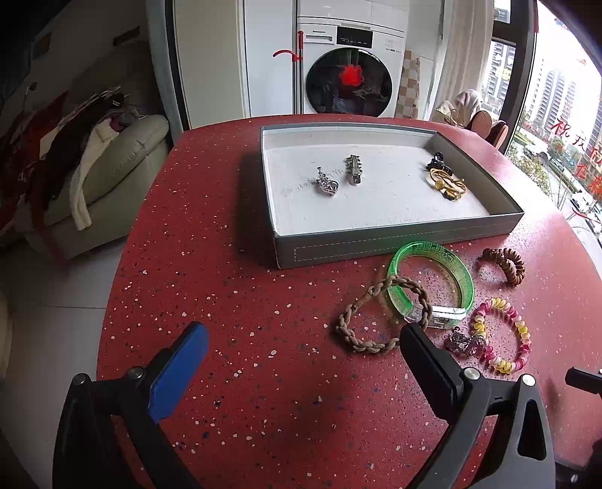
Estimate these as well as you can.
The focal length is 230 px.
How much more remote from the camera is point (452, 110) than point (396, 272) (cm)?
63.7
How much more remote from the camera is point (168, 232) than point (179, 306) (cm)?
4.9
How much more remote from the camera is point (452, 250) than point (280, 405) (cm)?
7.2
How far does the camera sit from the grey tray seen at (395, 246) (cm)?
17.4
